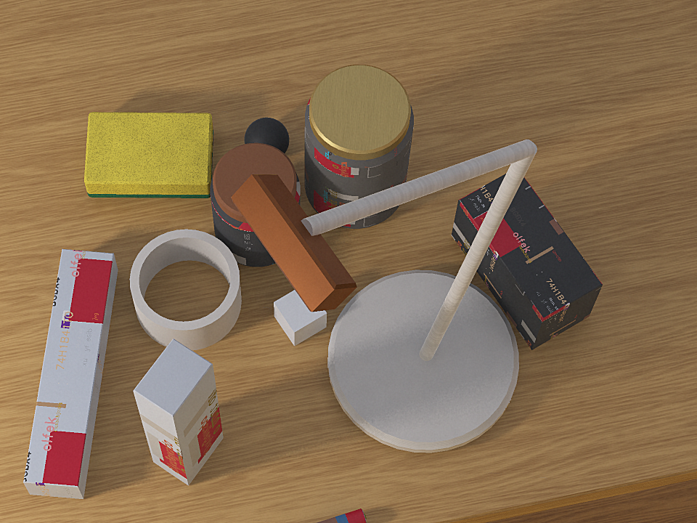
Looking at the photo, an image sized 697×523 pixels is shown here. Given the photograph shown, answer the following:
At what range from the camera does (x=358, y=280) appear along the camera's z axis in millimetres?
1429

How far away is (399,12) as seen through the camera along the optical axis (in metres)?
1.538

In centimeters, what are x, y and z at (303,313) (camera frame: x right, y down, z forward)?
(-3.7, 4.3, 138.0)

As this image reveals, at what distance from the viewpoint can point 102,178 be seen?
1.428 meters

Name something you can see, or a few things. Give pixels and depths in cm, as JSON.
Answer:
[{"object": "cube", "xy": [298, 318], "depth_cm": 137.8}, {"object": "box", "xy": [180, 411], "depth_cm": 119.7}]

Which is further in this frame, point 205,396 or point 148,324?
point 148,324

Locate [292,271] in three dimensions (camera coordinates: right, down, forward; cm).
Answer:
(-3.3, 0.6, 98.3)

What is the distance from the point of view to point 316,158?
1356 millimetres

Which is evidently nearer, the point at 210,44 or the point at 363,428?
the point at 363,428

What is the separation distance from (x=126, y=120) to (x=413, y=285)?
0.292 meters

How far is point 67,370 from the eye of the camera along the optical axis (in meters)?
1.350

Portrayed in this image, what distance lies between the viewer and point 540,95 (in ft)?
4.943

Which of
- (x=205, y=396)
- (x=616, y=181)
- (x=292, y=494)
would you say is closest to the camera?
(x=205, y=396)

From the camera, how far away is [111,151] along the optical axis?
1439 millimetres

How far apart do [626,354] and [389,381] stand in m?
0.207

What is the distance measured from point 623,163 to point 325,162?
29.8cm

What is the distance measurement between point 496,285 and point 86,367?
350 millimetres

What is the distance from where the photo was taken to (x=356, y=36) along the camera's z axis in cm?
152.6
